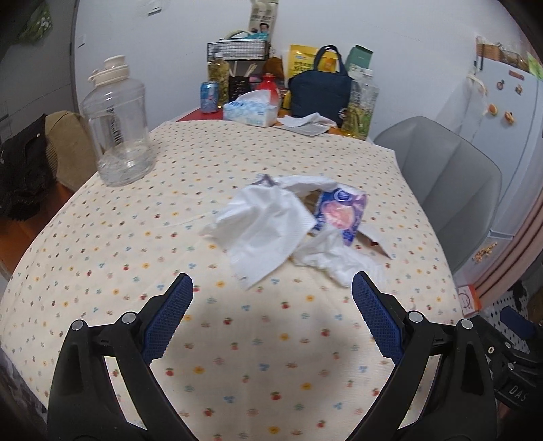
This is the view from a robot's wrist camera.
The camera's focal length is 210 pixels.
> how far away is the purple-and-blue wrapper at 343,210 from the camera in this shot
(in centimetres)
Roughly 23.6 cm.
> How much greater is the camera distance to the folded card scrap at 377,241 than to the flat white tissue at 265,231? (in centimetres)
Roughly 4.5 cm.
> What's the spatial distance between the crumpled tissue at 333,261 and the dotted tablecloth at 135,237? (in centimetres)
Roughly 23.2 cm.
